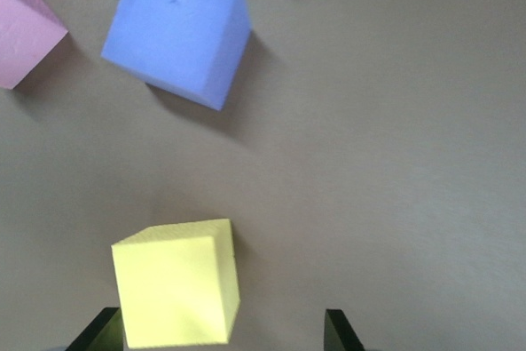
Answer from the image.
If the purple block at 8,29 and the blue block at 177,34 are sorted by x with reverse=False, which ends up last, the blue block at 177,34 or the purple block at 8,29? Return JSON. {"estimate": "the blue block"}
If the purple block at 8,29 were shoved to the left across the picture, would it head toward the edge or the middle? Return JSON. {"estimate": "the edge"}
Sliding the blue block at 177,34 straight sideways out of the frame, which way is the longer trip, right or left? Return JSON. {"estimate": "right"}
